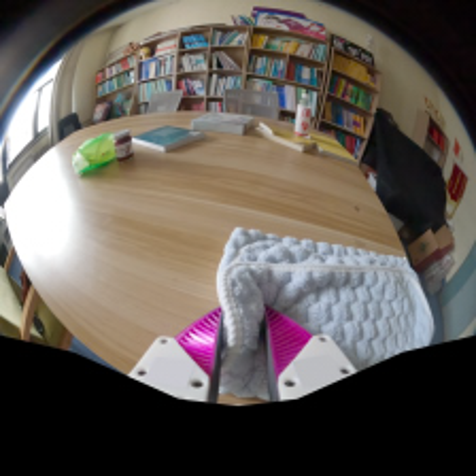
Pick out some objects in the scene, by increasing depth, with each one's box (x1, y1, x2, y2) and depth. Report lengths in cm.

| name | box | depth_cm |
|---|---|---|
| dark jar | [115, 130, 134, 162] | 38.0 |
| teal book | [134, 125, 204, 153] | 50.4 |
| white bottle | [295, 94, 310, 136] | 59.4 |
| gray chair | [223, 89, 278, 119] | 119.5 |
| wooden bookshelf | [317, 38, 382, 162] | 159.3 |
| gray chair | [147, 89, 183, 115] | 160.9 |

